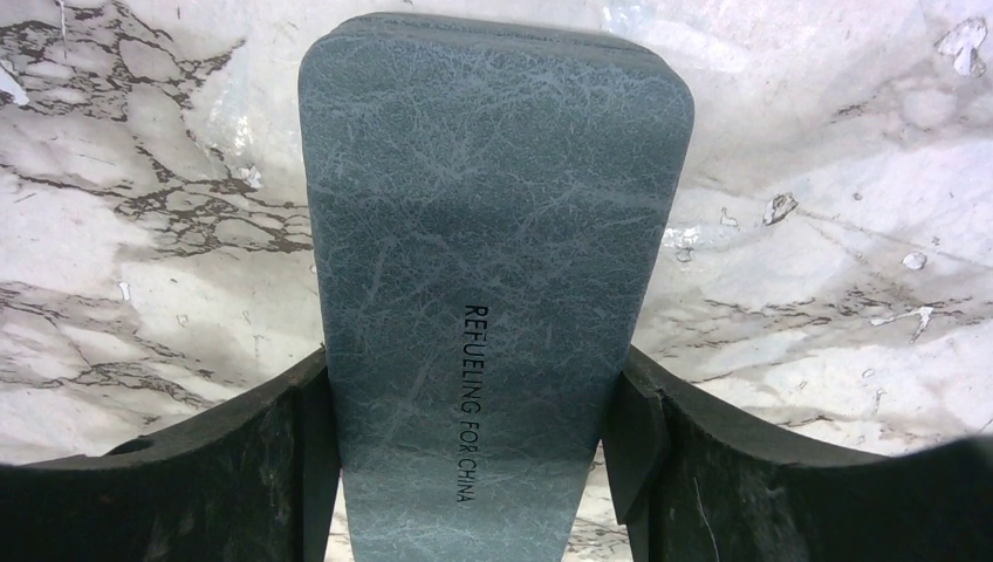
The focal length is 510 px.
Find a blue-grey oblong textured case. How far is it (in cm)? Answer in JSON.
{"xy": [498, 134], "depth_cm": 8.1}
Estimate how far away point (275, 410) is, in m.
0.092
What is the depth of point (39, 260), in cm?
14.2
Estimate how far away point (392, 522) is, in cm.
14.2
